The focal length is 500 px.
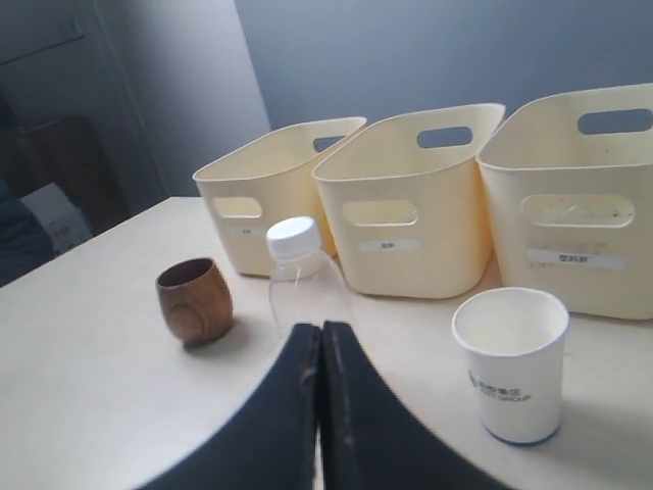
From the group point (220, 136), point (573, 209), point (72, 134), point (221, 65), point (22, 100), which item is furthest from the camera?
point (22, 100)

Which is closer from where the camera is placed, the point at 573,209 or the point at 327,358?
the point at 327,358

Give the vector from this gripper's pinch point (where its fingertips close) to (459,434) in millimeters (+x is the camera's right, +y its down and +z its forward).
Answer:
(98, 120, 245)

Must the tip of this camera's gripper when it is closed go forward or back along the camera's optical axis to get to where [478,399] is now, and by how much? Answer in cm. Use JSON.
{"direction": "forward", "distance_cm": 23.4}

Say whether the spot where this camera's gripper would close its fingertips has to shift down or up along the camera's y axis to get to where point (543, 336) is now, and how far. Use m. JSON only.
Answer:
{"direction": "down", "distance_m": 0.048}

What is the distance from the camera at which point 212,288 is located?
537mm

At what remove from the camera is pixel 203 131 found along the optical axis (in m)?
1.61

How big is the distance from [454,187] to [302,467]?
0.42m

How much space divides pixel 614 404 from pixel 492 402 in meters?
0.09

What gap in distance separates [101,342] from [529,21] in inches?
32.97

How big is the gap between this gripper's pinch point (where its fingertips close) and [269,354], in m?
0.41

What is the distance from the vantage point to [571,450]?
1.088 ft

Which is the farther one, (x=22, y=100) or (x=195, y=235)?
(x=22, y=100)

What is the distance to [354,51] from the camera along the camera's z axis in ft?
3.63

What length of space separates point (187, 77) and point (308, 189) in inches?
43.25

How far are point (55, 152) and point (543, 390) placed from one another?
1.98 m

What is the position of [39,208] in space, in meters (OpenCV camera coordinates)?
(-0.967, -0.049, 1.719)

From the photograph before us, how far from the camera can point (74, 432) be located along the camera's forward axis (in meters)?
0.48

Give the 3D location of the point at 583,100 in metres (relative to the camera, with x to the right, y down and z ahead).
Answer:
(0.296, -0.141, 0.582)

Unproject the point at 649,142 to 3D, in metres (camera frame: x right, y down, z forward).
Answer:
(0.358, -0.089, 0.560)

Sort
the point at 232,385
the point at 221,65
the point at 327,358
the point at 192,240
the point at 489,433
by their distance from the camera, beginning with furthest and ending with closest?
1. the point at 221,65
2. the point at 192,240
3. the point at 232,385
4. the point at 489,433
5. the point at 327,358

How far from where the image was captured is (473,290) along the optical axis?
0.52 m

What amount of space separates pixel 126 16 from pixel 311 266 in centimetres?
150.9

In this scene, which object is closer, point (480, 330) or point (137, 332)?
point (480, 330)

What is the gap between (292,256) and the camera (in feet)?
1.23

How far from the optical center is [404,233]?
49.2cm

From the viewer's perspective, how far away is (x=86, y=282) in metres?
0.82
